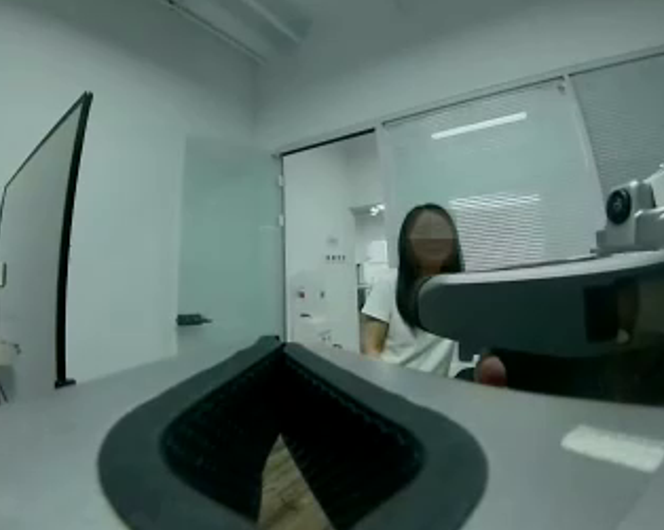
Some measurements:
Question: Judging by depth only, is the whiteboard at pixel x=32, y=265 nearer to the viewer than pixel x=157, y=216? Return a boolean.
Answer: True

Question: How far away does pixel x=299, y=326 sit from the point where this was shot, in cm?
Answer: 285.6 cm

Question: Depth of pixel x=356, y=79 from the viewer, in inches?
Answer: 91.1 in

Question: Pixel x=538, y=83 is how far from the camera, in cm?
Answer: 169.8 cm

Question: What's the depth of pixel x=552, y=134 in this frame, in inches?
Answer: 67.2 in

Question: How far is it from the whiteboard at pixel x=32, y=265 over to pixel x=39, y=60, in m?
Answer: 1.588 m

